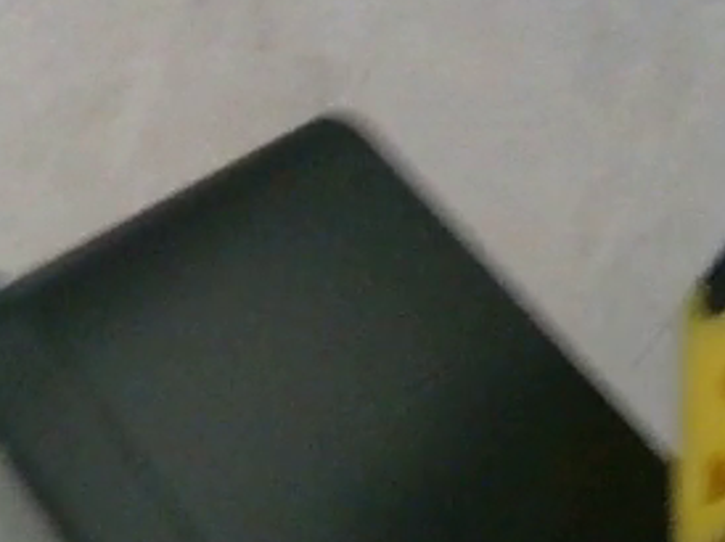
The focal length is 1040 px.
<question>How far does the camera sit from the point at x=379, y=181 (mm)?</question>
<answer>180 mm</answer>
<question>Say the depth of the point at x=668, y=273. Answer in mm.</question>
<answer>414 mm</answer>
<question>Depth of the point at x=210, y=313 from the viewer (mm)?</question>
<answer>158 mm</answer>
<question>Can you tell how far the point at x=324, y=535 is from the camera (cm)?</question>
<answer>14.5 cm</answer>
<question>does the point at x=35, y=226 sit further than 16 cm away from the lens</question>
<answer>yes</answer>
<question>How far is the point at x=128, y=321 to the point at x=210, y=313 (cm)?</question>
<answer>1.3 cm</answer>
